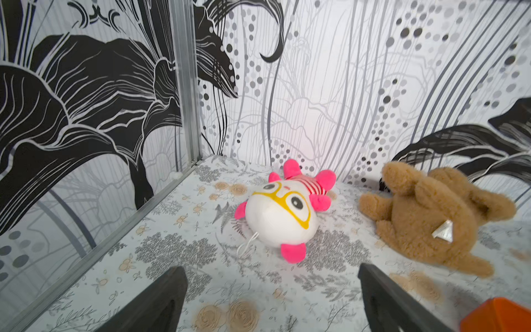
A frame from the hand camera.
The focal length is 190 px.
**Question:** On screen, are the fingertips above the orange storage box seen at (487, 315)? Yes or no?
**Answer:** Yes.

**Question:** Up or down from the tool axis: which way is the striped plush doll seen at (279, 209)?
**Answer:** Down.

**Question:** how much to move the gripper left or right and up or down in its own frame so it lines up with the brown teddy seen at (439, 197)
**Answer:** Right 26.9 cm; down 8.4 cm.

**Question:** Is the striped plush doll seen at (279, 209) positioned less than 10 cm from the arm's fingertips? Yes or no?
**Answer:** No.

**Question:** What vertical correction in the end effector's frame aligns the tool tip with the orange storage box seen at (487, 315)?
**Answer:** Down 16.0 cm.

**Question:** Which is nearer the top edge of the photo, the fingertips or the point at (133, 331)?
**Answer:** The fingertips.

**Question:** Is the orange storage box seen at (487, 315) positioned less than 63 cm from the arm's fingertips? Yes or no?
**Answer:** Yes.

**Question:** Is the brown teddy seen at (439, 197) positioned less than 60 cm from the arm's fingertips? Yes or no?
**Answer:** Yes.

